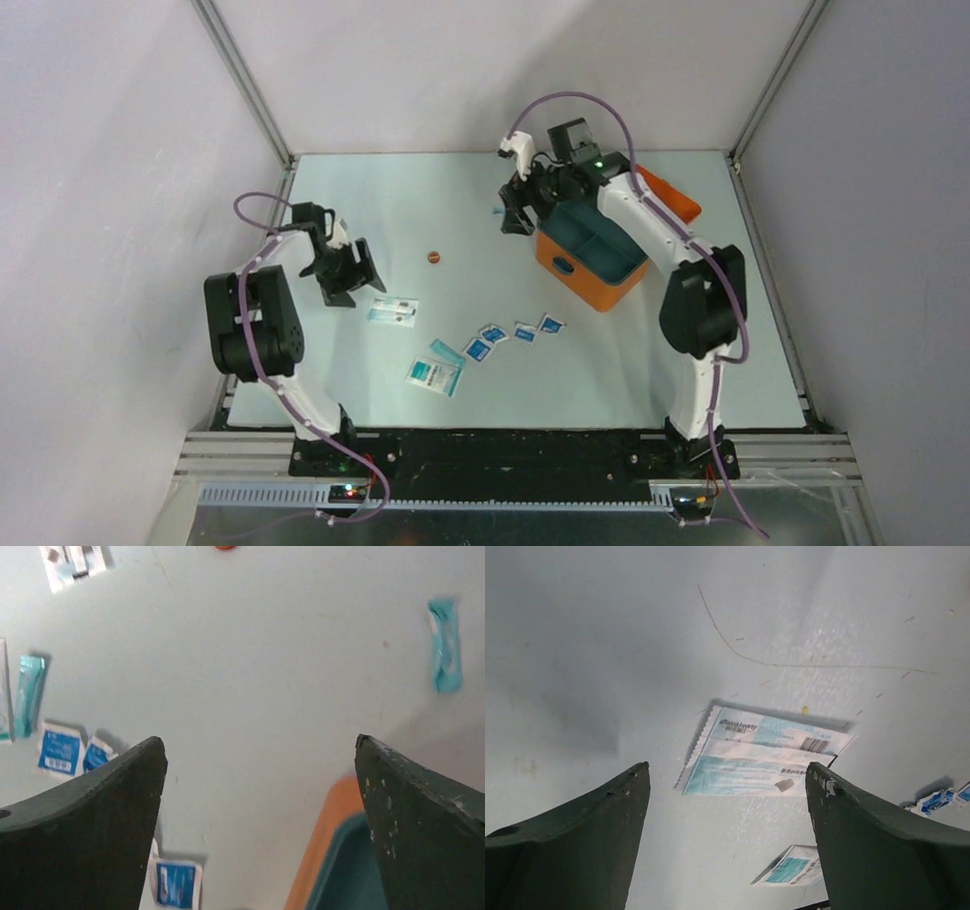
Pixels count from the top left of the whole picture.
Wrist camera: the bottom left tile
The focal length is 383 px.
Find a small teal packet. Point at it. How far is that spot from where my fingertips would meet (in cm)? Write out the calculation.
Where the fingertips would meet: at (259, 743), depth ~ 14.9 cm
Small teal packet: at (444, 645), depth ~ 30.8 cm
Forward = object depth - fingertip depth = 30.8 - 14.9 = 15.9 cm
Right of the fingertips ~ 14.9 cm
Down from the fingertips ~ -6.1 cm
Straight-line distance = sqrt(forward**2 + right**2 + down**2) = sqrt(15.9**2 + 14.9**2 + (-6.1)**2) = 22.6 cm
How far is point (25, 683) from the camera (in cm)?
35.4
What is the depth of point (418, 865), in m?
0.091
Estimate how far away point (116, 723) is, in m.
0.344
